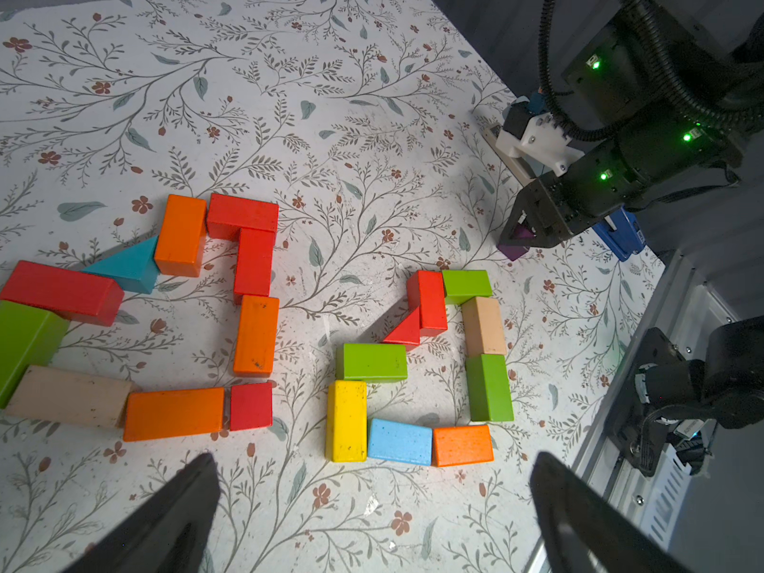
Where does the green block at (486, 366) sit laterally compared with the fingertips? Report lengths in centimeters.

11.5 to the right

Would the gripper still be short of the green brick at (371, 363) after advancing 30 centimetres in the direction it points? Reply YES or NO.

NO.

Looking at this frame, should the TCP go left to align with the yellow block at (346, 422)? Reply YES or NO.

YES.

remaining fingertip advance to the green block at (486, 366)? Report lengths in centimeters.

19.4

What's the depth of the yellow block at (346, 422) in this frame? Report lengths in centimeters.

26.1

